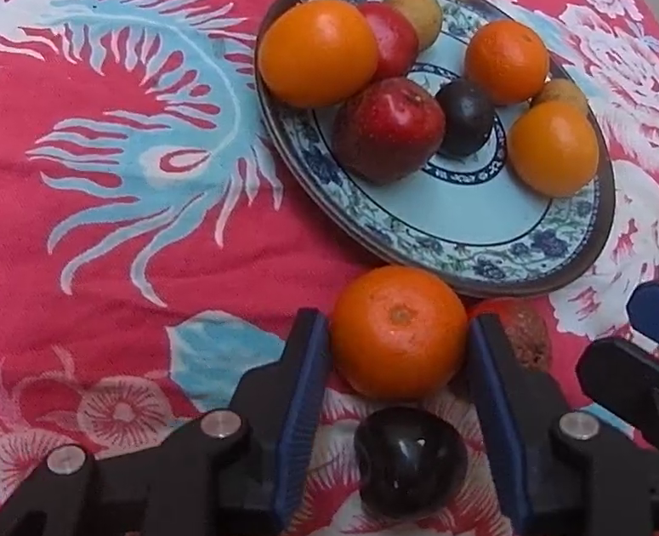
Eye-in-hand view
* **pixel (656, 95) depth (from camera):** 270 mm
* **larger camera distance the blue-patterned plate @ (483, 230) or the dark plum @ (408, 460):** the blue-patterned plate
* **relative depth pixel (202, 4) wrt pixel (139, 152):** 29 mm
